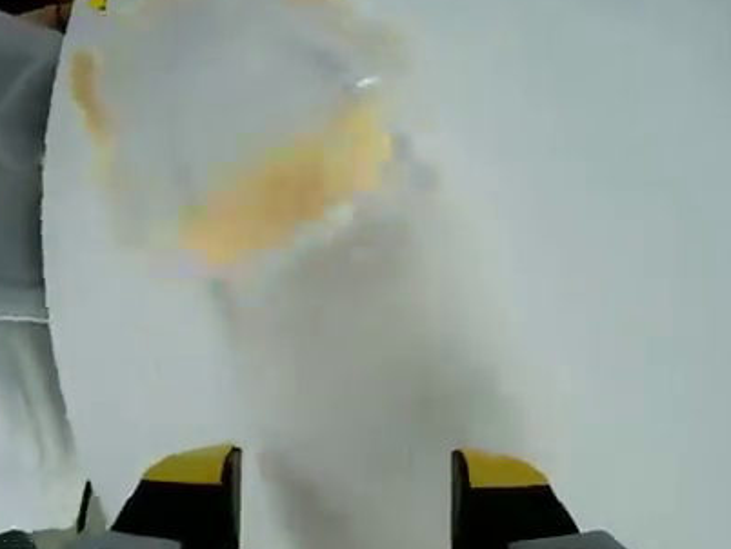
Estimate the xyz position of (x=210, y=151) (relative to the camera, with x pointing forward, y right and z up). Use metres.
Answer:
(0.192, -0.084, 0.068)

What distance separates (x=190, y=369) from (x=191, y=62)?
0.674 feet

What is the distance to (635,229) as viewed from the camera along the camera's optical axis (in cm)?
14.4

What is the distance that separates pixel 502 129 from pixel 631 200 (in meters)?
0.071

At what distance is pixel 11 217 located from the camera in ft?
0.688

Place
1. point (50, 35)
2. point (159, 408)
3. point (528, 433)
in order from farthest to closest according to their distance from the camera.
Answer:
point (50, 35)
point (159, 408)
point (528, 433)

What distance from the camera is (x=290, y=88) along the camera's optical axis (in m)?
0.194

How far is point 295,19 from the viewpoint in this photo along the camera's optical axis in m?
0.213

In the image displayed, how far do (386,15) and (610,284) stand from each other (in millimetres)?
196

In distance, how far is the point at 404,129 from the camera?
0.175 meters

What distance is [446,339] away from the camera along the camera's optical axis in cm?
14.7

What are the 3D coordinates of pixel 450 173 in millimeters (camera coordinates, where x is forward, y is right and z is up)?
(165, 38, 45)

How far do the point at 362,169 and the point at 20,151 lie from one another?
1.110 feet

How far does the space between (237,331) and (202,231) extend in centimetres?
5.5

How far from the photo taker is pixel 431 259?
15.7cm

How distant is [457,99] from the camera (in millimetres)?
175

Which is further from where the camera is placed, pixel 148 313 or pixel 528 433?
pixel 148 313

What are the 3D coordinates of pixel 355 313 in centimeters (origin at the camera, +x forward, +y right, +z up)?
(15.6, -0.4, -1.6)

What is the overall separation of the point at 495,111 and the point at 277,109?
11.4cm

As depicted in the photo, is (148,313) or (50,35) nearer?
(148,313)

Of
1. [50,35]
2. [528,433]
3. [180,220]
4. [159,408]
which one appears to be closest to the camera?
[528,433]

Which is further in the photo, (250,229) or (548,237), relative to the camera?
(250,229)

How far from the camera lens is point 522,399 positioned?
13.6 cm
